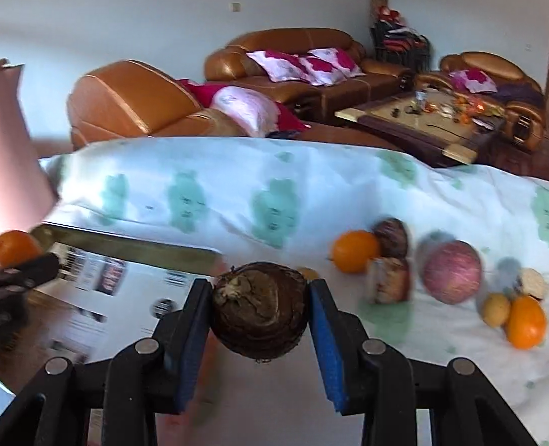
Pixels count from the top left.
1. Tell me the distance from the viewpoint to the spot at [358, 107].
1642 millimetres.
2. Depth of the spot at [508, 243] from the viewer?
229 millimetres.
3. Estimate the camera's range to the spot at [106, 115].
1128 millimetres.
4. In terms of distance from the camera, does the spot at [43, 101] exceed the spot at [182, 179]? (yes/no)
Yes.
5. Check whether the distance from the camera to the spot at [86, 273] exceeds 100 millimetres. (yes/no)
Yes.
6. What's the depth to the spot at [138, 63]?
1147 millimetres.
7. what is distance between the spot at [508, 243] and the spot at [43, 101]
2448 millimetres.
